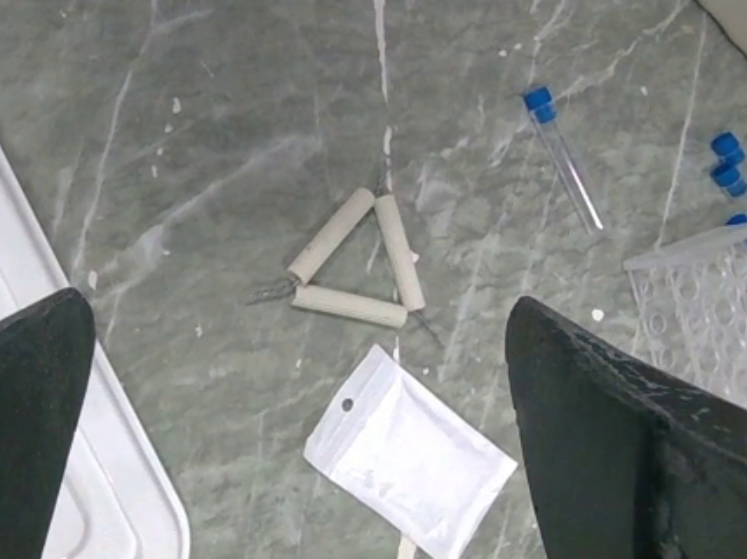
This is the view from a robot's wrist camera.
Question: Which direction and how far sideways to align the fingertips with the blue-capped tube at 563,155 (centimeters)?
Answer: 12.9cm right

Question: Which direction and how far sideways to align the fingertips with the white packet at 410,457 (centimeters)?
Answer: 4.3cm right

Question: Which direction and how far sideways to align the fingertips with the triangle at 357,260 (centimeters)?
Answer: 1.9cm right

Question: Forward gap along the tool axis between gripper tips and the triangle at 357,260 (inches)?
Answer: 5.0in

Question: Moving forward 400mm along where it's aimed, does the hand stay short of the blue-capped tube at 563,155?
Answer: no

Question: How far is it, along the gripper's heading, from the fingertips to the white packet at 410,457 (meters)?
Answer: 0.052m

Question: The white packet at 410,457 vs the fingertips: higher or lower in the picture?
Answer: lower

